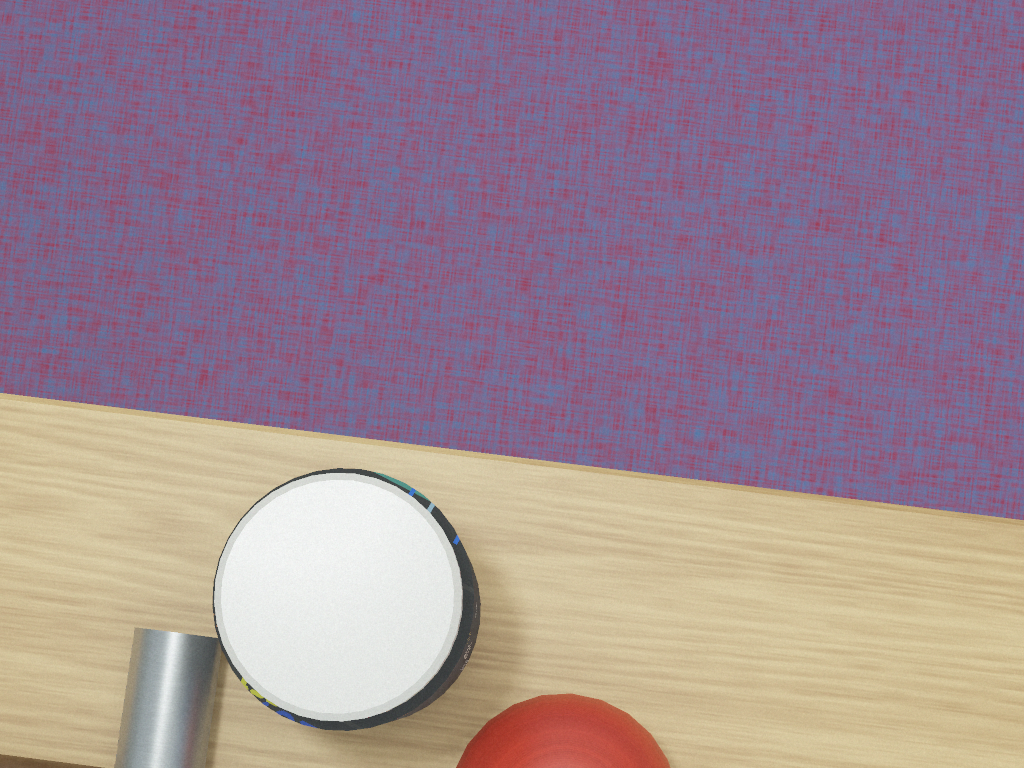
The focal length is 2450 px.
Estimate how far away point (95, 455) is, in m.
0.757
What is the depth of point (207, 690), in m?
0.729
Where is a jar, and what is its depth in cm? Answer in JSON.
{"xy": [345, 600], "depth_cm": 63.1}
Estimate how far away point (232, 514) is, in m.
0.755
